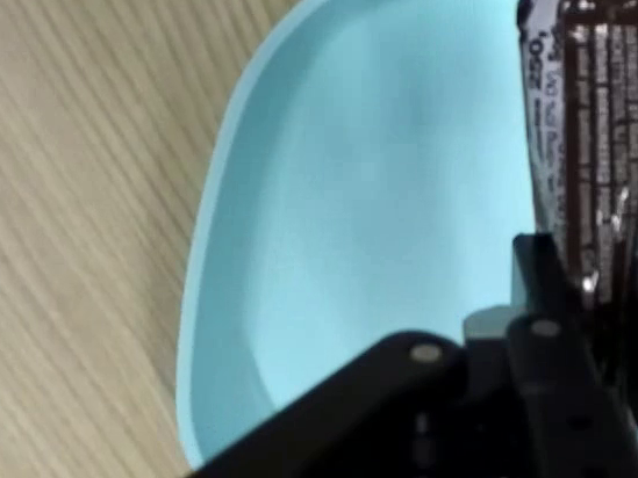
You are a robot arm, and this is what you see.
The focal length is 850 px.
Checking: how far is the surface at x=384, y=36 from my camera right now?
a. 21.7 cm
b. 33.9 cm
a
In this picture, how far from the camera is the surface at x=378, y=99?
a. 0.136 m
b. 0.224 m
b
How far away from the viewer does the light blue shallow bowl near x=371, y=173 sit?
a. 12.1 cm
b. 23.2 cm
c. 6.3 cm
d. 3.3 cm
b
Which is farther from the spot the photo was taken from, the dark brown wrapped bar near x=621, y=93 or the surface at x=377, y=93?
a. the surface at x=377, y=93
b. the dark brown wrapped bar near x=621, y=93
a
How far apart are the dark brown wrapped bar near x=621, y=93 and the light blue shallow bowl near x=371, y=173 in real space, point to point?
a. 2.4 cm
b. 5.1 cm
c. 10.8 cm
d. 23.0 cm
c
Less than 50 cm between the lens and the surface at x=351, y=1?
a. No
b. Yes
b
